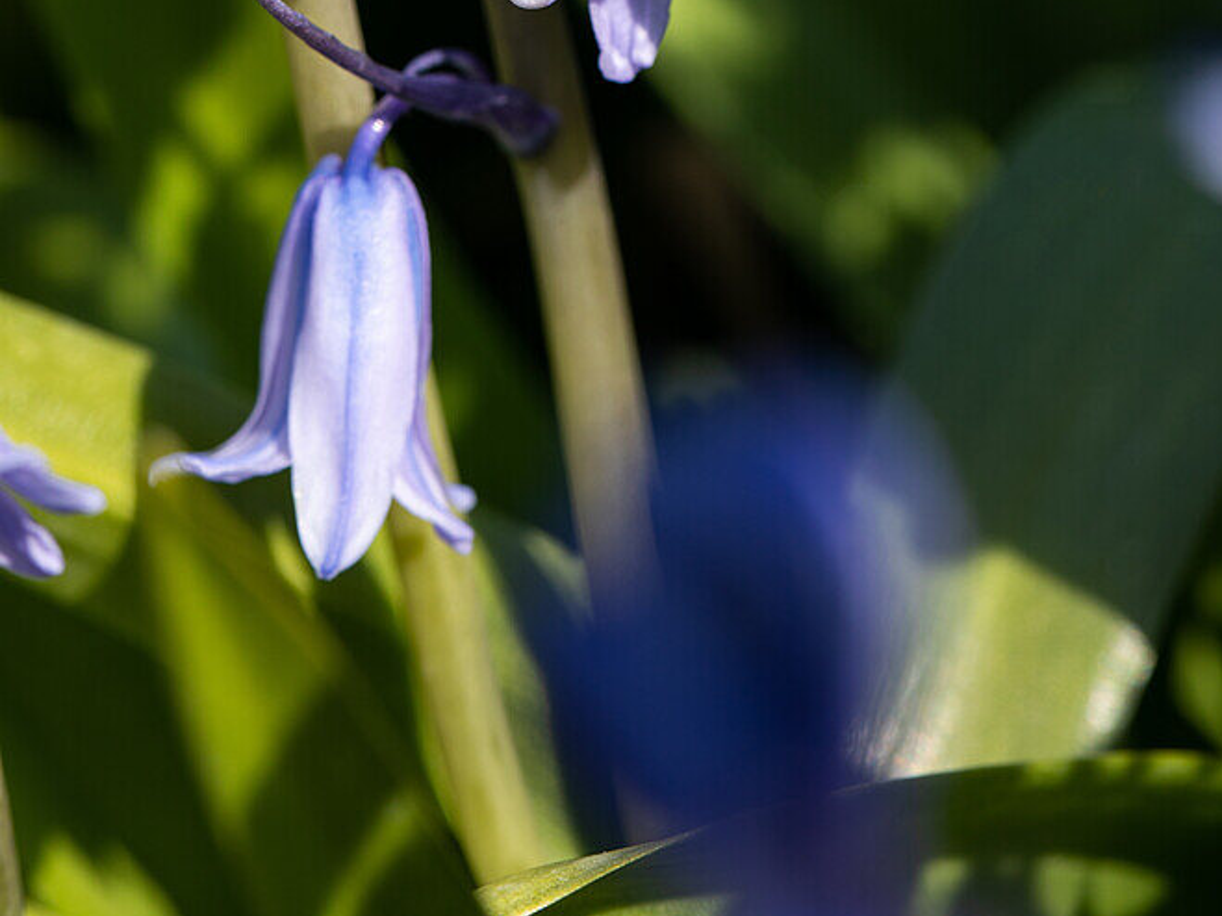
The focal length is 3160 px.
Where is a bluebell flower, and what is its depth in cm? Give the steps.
Position in the image: (347, 366)
Edge pixels: (336, 575), (381, 110)
Size in pixels = √((381 − 336)² + (575 − 110)²) = 467 px
Real size ≈ 2.2 cm
Depth = focal length × real size / size in pixels = 3160 × 2.2 / 467 = 14.9 cm
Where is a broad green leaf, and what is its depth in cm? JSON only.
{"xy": [985, 840], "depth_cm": 15.3}
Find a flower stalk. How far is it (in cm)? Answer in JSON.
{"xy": [332, 128], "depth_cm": 15.7}
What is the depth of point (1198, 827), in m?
0.16
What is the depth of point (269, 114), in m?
0.20
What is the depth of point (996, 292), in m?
0.18
